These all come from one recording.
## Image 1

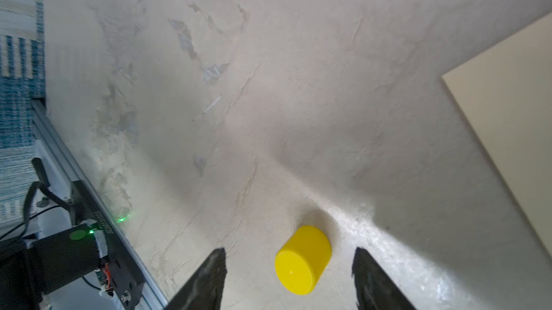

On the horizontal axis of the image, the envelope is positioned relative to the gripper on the right.
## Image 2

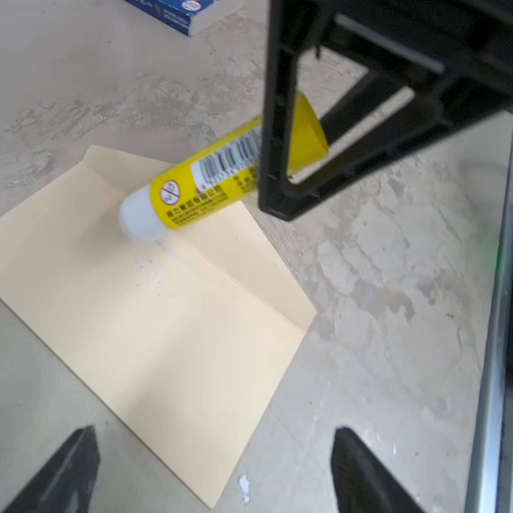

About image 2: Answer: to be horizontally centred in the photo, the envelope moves right.
